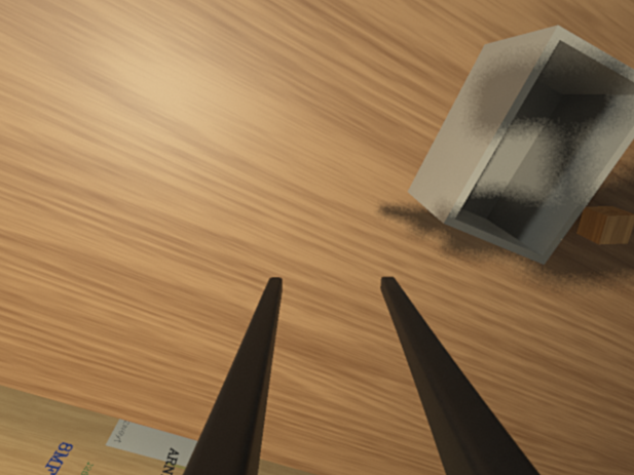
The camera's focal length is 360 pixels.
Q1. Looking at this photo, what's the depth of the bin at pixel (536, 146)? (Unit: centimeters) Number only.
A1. 31.7

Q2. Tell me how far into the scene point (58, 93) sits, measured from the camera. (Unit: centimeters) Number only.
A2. 28.9

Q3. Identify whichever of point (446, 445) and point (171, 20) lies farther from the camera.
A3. point (171, 20)

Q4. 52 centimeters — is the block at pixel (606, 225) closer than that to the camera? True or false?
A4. true

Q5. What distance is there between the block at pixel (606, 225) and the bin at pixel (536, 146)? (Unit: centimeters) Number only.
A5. 10.2

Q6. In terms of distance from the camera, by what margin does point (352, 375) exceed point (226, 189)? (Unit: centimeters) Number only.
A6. 9.1

